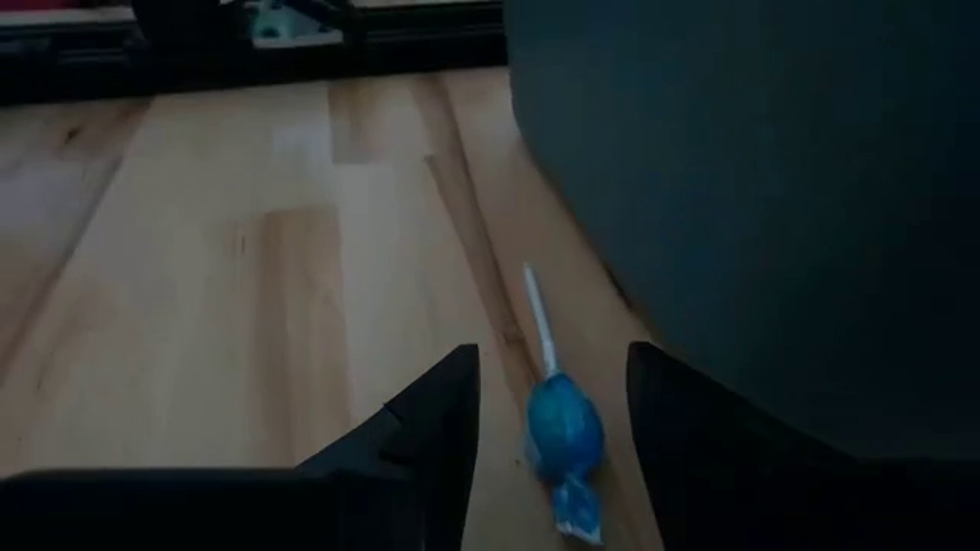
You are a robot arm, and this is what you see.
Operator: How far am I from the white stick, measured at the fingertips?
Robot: 3.6 centimeters
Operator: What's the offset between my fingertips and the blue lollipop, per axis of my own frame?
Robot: 0.6 centimeters to the right, 2.2 centimeters down, 0.0 centimeters forward
